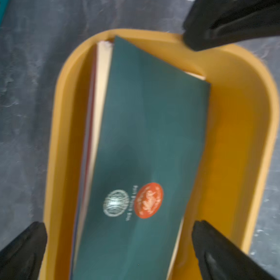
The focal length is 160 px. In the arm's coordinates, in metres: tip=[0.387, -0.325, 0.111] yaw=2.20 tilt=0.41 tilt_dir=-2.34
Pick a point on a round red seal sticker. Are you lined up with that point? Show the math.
Round red seal sticker: at (148, 201)
Going straight down, the gripper lands at: (121, 202)
Error right in the image ~ 0.021 m
Error up in the image ~ -0.004 m
Image right, in the arm's axes = (cos(yaw), sin(yaw)) = (cos(2.20), sin(2.20)) = (-0.589, 0.808)
Image up, in the arm's axes = (-sin(yaw), cos(yaw)) = (-0.808, -0.589)
Move = error right * image right + error up * image up = 0.021 * (-0.589, 0.808) + (-0.004) * (-0.808, -0.589) = (-0.009, 0.019) m
Target = tip + move = (0.387, -0.325) + (-0.009, 0.019) = (0.378, -0.306) m
Length of the move = sqrt((-0.009)**2 + 0.019**2) = 0.021 m
Lined up (within 0.02 m)? 0.021 >= 0.02, so no
